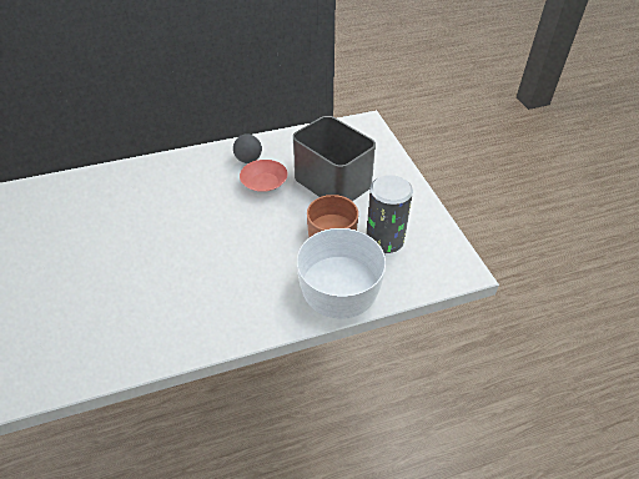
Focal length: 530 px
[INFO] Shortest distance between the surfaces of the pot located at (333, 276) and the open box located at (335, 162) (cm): 11.6
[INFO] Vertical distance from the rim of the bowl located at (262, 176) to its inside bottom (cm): 1.8
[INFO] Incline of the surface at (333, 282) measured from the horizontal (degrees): 0
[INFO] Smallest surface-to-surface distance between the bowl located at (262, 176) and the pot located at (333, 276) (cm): 17.3
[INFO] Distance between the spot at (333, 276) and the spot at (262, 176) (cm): 27.7
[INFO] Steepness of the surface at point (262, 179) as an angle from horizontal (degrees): 2
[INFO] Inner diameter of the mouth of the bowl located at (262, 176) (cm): 8.8
